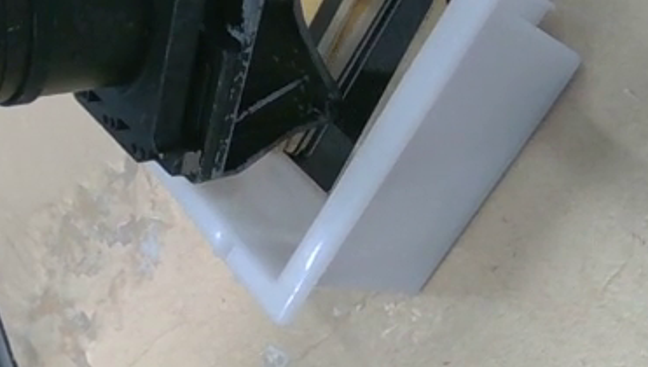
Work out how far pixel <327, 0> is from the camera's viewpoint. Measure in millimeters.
326 mm
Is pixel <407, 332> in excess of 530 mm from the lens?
No
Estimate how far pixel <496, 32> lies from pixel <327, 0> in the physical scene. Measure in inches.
4.9 in
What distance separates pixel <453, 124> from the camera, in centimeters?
22.7 cm
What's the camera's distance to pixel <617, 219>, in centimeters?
25.0 cm
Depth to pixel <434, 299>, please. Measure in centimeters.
28.7 cm
